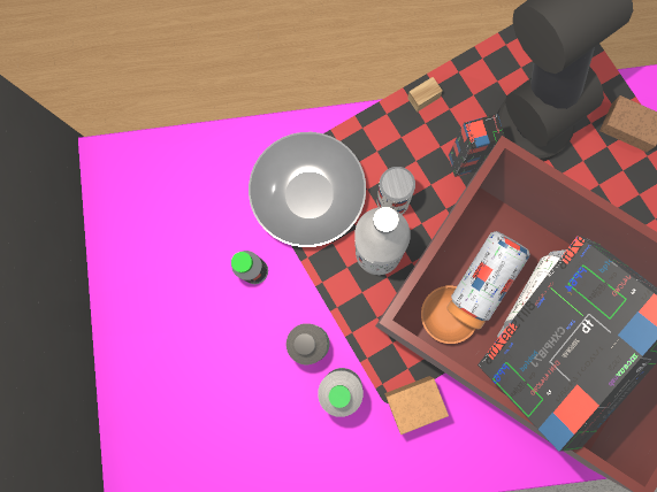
[request] Report the depth value at the spot at pixel [395, 79]. Measure in millimetres. No need to be exact. Digits only.
[reply] 2018
[request] What's the length of the vector from the spot at pixel [420, 294] to the spot at pixel [488, 229] (millimetres)? No need to be exact. Digits only.
[reply] 156
[request] Along the viewing direction, how far away is the bowl near [442, 320] (millimetres)? No need to be exact. Digits only.
[reply] 1067
[request] I need to know which of the spot at pixel [481, 28] and the box near [417, 405] is farther from the camera.
[reply] spot at pixel [481, 28]
[request] Verify: the bottle near [249, 267] has smaller depth from the camera than the spot at pixel [108, 37].
[reply] yes
